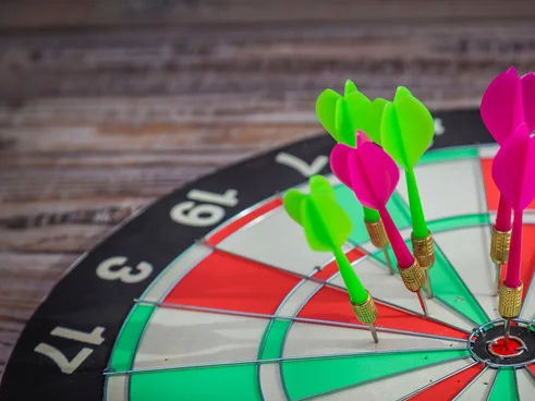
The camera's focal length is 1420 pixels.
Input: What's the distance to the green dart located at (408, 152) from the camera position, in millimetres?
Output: 577 mm
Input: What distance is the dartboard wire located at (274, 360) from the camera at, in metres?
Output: 0.630 m
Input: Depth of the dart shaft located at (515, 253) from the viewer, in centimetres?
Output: 58.3 cm
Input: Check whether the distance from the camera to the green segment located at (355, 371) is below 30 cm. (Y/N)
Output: N
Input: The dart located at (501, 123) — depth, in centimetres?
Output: 58.9 cm
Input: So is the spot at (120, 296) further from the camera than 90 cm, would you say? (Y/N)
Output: N
